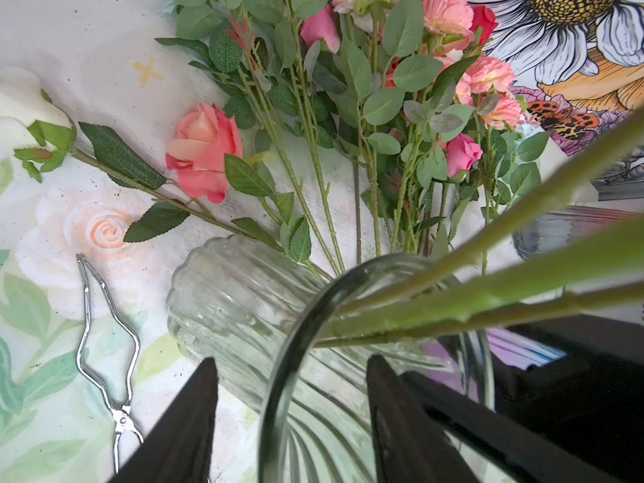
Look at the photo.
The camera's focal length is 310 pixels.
From the wrist camera, does the salmon rose at pixel column 204, row 151 show up left or right of the gripper? Reply in plain English. It may not be in the frame, in which case answer 'NOT_FOUND'.

To grasp the salmon rose at pixel column 204, row 151, the jaws have to slide left.

Find a white rose and give the pixel. It may not be in the frame, in which case answer 'NOT_FOUND'.

column 10, row 105

